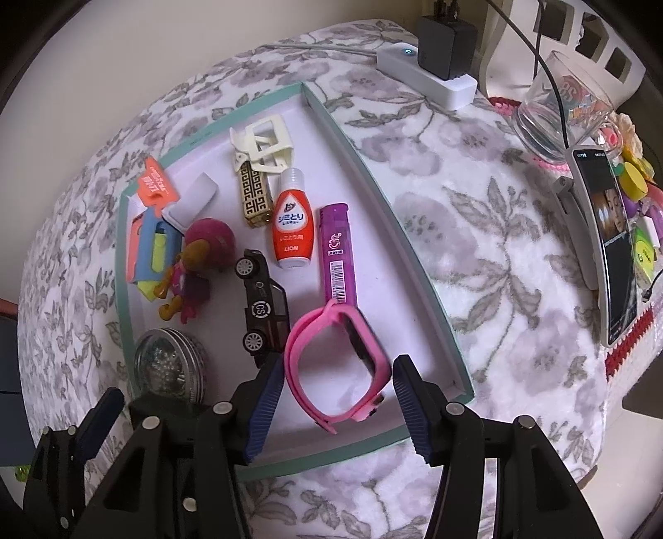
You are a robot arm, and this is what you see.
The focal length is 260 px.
What depth would a depth sensor at the camera report for the purple lighter near column 338, row 257? Tell me briefly.
=> Maybe 6.2 inches.
Find the distance between the power strip near column 447, row 92 and the camera. Tell me briefly.
=> I'd say 6.6 inches.
Say the depth of point column 260, row 196. Tell me briefly.
=> About 6.7 inches from the camera.
Quick one: depth of point column 136, row 228? Tell me briefly.
=> Somewhere near 7.3 inches.
For this image, determine the depth of the red bottle near column 292, row 224. Tell me briefly.
=> 6.2 inches or so.
Say the depth of point column 314, row 82. Tell me briefly.
=> The camera is 8.6 inches from point column 314, row 82.
Give the depth of point column 206, row 300 relative to the camera. Tell me briefly.
=> 7.0 inches from the camera.
Which sits in front relative to the camera, point column 301, row 326 or the doll near column 199, row 261? Tell me briefly.
=> Point column 301, row 326 is closest.
